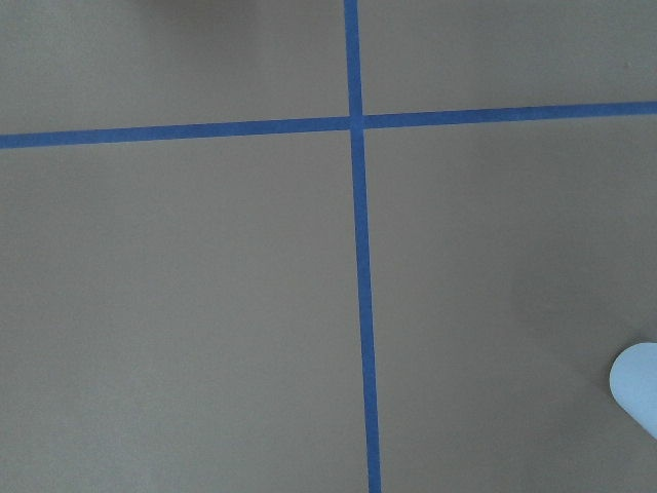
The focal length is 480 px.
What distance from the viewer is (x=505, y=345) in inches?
14.68

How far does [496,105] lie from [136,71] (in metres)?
0.268

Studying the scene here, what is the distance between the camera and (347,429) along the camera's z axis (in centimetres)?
37.6

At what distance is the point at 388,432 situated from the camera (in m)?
0.377

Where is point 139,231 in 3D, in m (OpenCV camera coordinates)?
(-0.144, -0.013, 0.361)

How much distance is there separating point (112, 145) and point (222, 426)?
23.1 cm

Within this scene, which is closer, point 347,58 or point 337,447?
point 347,58

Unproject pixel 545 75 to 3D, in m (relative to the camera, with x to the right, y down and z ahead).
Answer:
(0.162, -0.130, 0.356)

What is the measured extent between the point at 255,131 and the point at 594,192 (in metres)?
0.262

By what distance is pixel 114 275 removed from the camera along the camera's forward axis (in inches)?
14.30

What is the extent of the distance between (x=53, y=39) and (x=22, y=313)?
206 millimetres

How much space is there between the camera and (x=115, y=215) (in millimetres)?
359

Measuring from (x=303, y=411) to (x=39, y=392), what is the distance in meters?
0.206

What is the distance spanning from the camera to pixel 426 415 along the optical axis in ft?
1.235

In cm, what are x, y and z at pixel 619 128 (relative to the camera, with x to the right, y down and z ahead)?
(22.0, -9.1, 36.0)

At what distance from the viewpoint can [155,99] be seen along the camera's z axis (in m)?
0.353

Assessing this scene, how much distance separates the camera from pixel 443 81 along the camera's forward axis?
13.98 inches

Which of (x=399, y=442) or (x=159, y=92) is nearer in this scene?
(x=159, y=92)

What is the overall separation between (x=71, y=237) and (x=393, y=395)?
0.902 feet

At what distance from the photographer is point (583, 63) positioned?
1.167 ft
